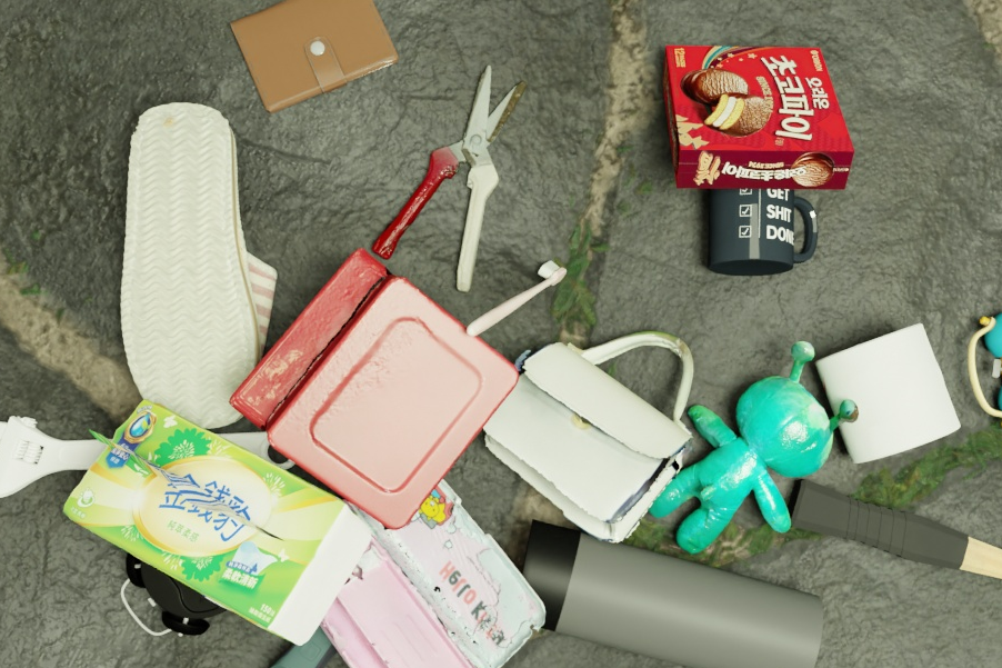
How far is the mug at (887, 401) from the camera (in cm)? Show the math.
Edges: (868, 340), (908, 450)
Actual size parallel to the image plane: about 9.8 cm
Size in the image = sqrt((908 - 868)^2 + (450 - 340)^2) = 117 px
Focal length: about 1020 px
Distance = focal length * actual size / size in the image = 1020 * 9.8 / 117 = 85.4 cm
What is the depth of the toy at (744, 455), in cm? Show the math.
Edges: (811, 343), (685, 551)
Actual size parallel to the image plane: about 19.9 cm
Size in the image = sqrt((811 - 685)^2 + (551 - 343)^2) = 243 px
Distance = focal length * actual size / size in the image = 1020 * 19.9 / 243 = 83.5 cm
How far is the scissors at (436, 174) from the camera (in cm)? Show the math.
Edges: (491, 66), (459, 291)
Actual size parallel to the image plane: about 19.4 cm
Size in the image = sqrt((491 - 459)^2 + (291 - 66)^2) = 227 px
Distance = focal length * actual size / size in the image = 1020 * 19.4 / 227 = 87.2 cm
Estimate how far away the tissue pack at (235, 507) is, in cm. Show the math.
Edges: (107, 439), (347, 580)
Actual size parallel to the image plane: about 19.9 cm
Size in the image = sqrt((347 - 107)^2 + (580 - 439)^2) = 278 px
Distance = focal length * actual size / size in the image = 1020 * 19.9 / 278 = 73.0 cm
